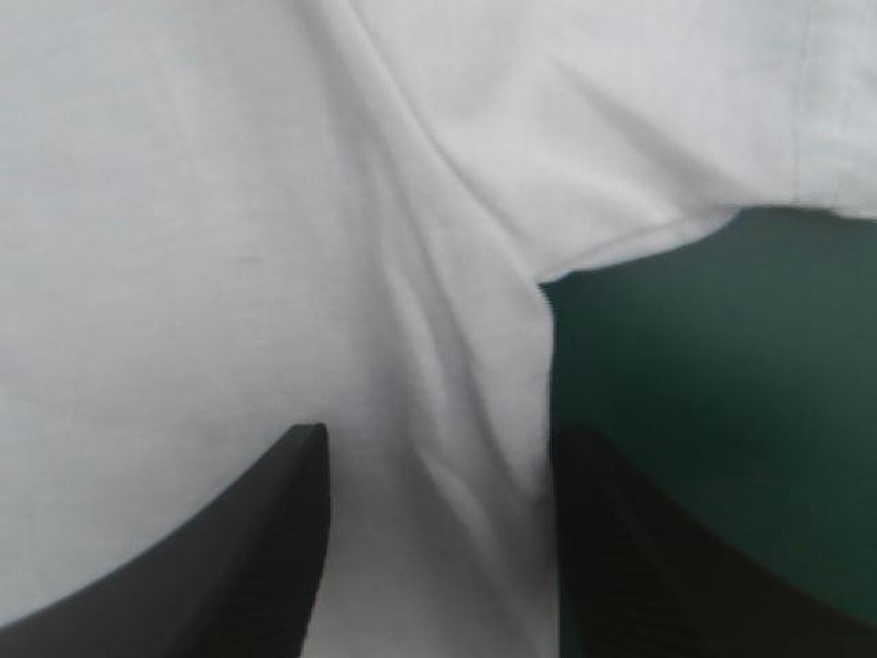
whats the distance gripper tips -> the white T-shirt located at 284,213 55 millimetres
